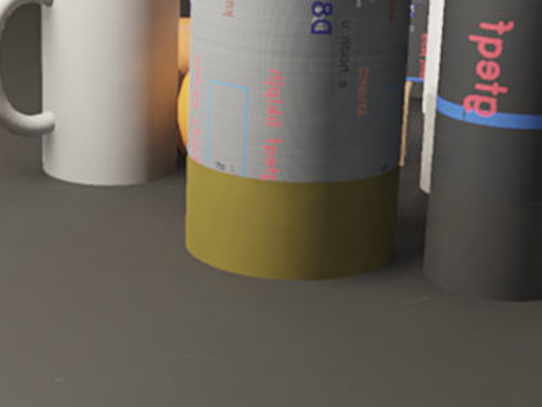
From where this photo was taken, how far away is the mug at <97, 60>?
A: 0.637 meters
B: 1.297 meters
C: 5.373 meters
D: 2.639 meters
A
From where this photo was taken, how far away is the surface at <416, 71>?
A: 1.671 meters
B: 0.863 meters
B
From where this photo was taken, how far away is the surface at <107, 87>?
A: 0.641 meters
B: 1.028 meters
A
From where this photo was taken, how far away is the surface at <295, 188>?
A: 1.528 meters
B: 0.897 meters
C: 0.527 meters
C
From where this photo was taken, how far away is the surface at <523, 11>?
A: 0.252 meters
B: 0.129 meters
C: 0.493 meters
C
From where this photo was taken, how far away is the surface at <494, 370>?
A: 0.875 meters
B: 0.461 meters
B
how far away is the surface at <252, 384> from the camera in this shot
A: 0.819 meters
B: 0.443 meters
B
